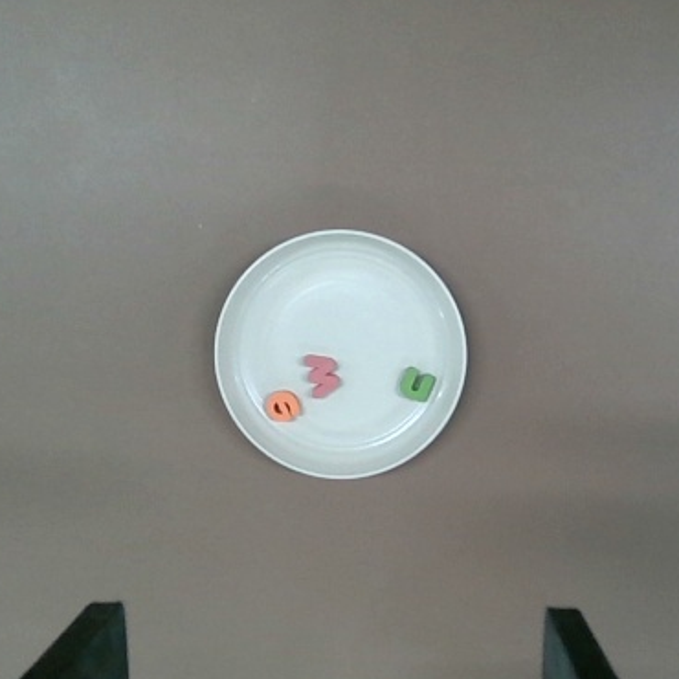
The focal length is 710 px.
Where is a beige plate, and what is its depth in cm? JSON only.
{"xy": [347, 296], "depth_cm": 57.1}
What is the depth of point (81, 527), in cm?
61.0
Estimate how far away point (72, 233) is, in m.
0.568
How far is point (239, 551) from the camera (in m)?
0.613
